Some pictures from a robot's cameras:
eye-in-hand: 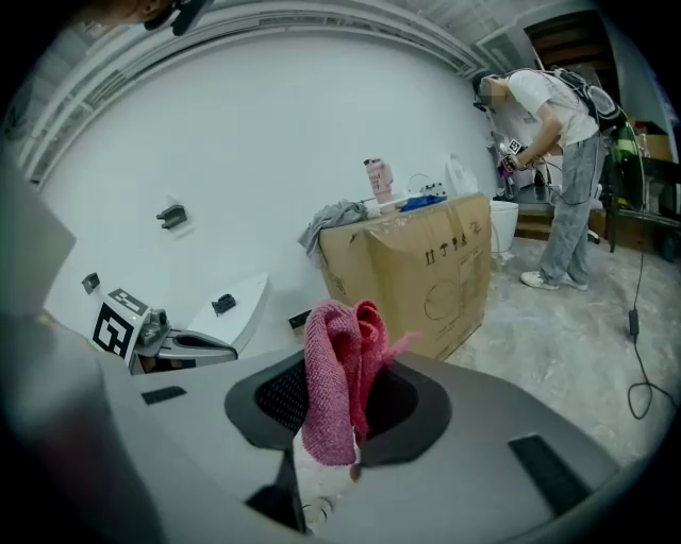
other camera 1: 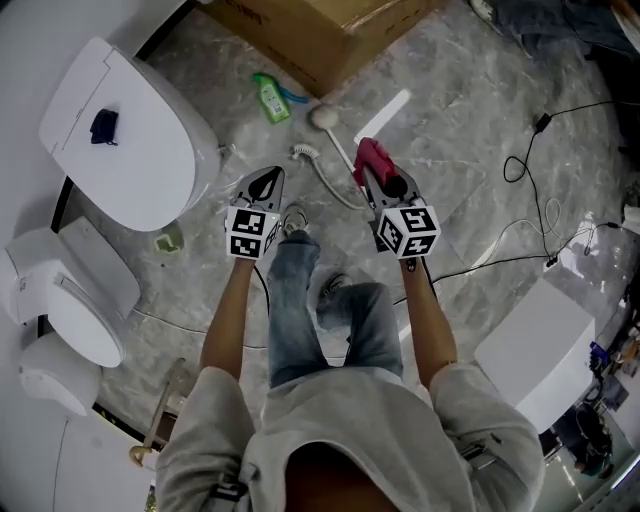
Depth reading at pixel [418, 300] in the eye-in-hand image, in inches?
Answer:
Approximately 15.8 inches.
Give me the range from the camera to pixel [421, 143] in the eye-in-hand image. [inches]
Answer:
Approximately 46.5 inches.
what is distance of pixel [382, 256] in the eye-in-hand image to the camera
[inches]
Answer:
Approximately 13.2 inches.
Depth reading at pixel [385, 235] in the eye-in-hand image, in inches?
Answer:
Approximately 13.0 inches.
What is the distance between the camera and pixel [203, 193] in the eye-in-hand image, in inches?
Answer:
Approximately 29.3 inches.
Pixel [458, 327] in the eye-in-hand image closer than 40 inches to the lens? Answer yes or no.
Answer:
Yes.
